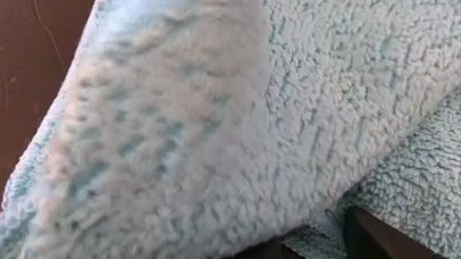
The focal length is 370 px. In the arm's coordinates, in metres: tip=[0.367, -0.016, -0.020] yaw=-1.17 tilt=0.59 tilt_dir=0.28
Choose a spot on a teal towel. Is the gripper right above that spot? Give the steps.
Teal towel: at (294, 86)
Where the gripper would land: (315, 226)
Gap right in the picture ~ -0.008 m
Gap up in the picture ~ 0.032 m
Picture right, in the arm's axes = (cos(yaw), sin(yaw)) = (cos(-1.17), sin(-1.17)) = (0.390, -0.921)
Picture up, in the arm's axes = (-sin(yaw), cos(yaw)) = (0.921, 0.390)
Move = gap right * picture right + gap up * picture up = -0.008 * (0.390, -0.921) + 0.032 * (0.921, 0.390) = (0.026, 0.020) m
New position = tip + move = (0.367, -0.016) + (0.026, 0.020) = (0.393, 0.004) m
Distance to move = sqrt(0.026**2 + 0.020**2) = 0.033 m
Lined up (within 0.02 m)? 0.033 >= 0.02, so no
